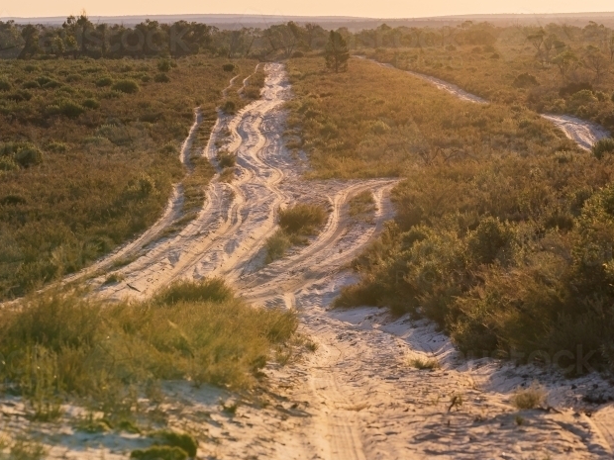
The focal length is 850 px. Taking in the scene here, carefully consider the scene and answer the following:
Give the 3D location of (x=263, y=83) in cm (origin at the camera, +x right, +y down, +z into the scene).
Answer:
(-277, -942, 5440)

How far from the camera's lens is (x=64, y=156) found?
30.6 metres

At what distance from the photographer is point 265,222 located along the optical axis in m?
21.8

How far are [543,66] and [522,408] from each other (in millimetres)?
59227

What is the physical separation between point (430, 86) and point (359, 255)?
110ft

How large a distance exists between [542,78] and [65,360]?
169 ft

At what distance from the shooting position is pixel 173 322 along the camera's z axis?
944 centimetres

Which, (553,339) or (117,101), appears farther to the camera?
(117,101)

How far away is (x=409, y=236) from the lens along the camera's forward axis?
1677 cm

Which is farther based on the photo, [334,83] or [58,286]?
[334,83]

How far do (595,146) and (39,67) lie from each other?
45.1 metres

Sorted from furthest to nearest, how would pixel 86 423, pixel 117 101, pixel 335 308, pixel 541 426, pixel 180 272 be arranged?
pixel 117 101 → pixel 180 272 → pixel 335 308 → pixel 541 426 → pixel 86 423

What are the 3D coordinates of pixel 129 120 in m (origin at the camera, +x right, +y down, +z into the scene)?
(-8.07, -5.00, 38.69)

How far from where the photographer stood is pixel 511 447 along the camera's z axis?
6847 millimetres

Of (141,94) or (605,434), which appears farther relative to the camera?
(141,94)

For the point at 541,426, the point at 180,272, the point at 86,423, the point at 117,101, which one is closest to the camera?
the point at 86,423

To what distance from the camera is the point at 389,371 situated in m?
9.95

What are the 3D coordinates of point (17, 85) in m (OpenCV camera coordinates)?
(-16.47, -8.23, 48.52)

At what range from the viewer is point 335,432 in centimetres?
766

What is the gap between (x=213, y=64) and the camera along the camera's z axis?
216 feet

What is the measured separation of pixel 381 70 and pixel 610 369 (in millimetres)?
52735

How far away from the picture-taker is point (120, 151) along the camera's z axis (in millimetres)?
31640

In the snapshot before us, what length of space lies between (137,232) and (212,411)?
45.9 feet
